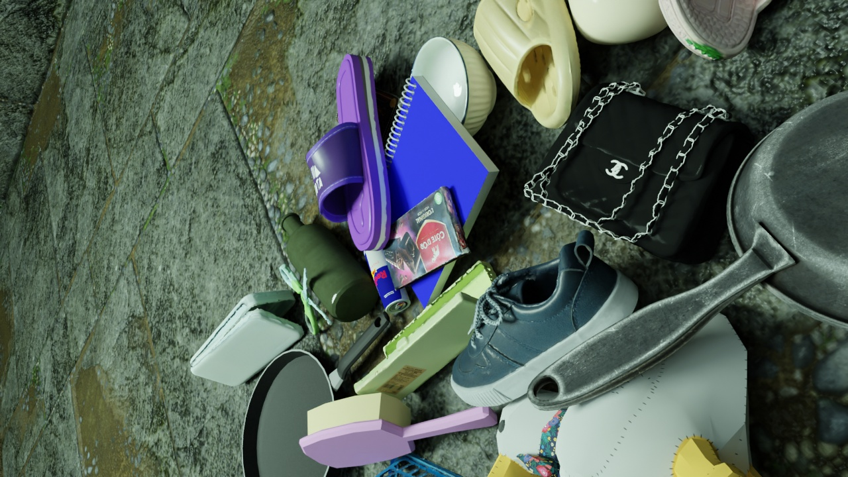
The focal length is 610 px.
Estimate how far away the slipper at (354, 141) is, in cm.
75.6
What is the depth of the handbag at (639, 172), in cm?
50.0
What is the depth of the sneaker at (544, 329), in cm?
55.3
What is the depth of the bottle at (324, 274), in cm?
83.2
